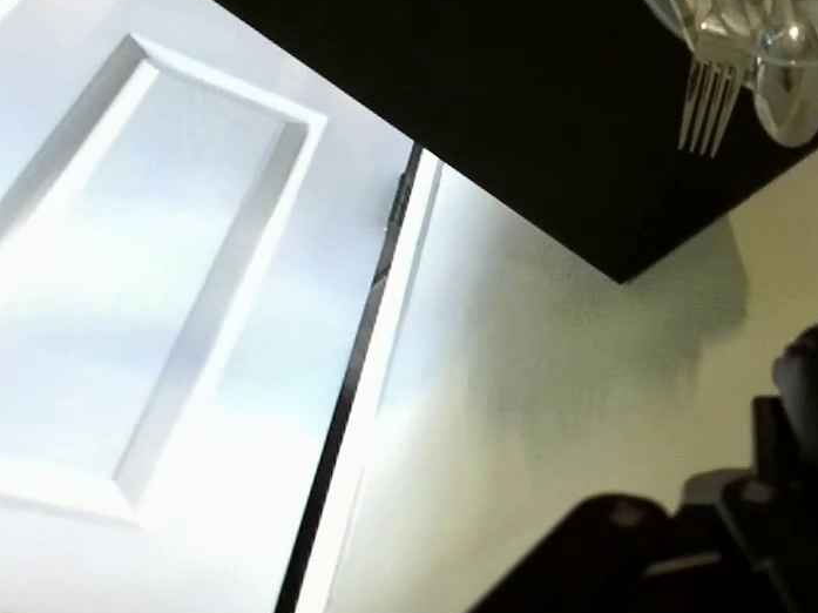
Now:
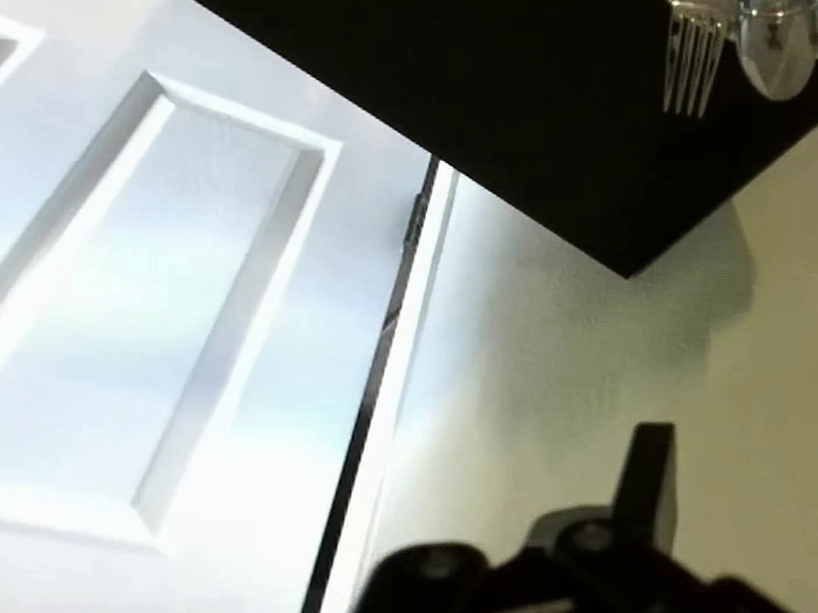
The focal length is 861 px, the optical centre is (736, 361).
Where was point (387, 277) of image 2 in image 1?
[371, 256]
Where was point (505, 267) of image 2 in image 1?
[494, 257]
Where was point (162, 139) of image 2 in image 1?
[145, 105]
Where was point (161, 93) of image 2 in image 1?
[144, 57]
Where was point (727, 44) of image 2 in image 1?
[742, 91]
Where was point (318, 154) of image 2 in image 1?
[303, 127]
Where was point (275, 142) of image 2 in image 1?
[259, 113]
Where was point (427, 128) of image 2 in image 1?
[439, 139]
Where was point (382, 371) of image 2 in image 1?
[363, 352]
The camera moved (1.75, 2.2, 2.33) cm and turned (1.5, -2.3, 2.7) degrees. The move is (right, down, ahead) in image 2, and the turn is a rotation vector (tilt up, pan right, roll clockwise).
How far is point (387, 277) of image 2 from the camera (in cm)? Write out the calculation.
Match in image 1: (371, 256)
Lens distortion: small
With the camera's turn undone = (371, 256) rotated by (-1.5, 2.3, -2.7) degrees = (408, 296)
Shift in x = 408 − 387 = 21 px
Pixels from centre = 408 − 736 = -328 px
Depth = (focal length × move right − pixels from centre × move ahead) ÷ shift = (861 × 1.75 − (-328) × 2.33) ÷ 21 = (1506.75 − (-764.24)) ÷ 21 = 2270.99 ÷ 21 = 108.1 cm
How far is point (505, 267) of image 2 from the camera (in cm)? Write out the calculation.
Match in image 1: (494, 257)
Lens distortion: small
With the camera's turn undone = (494, 257) rotated by (-1.5, 2.3, -2.7) degrees = (527, 291)
Shift in y = 291 − 267 = 24 px
Pixels from centre = 291 − 361 = -70 px
Depth = (focal length × move down − pixels from centre × move ahead) ÷ shift = (861 × 2.2 − (-70) × 2.33) ÷ 24 = (1894.2 − (-163.1)) ÷ 24 = 2057.3 ÷ 24 = 85.7 cm
